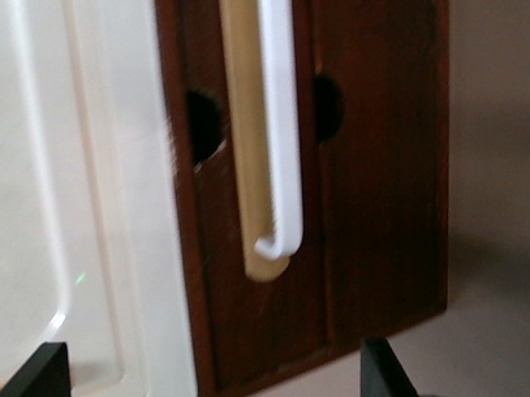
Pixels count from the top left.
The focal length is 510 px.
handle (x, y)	column 271, row 103
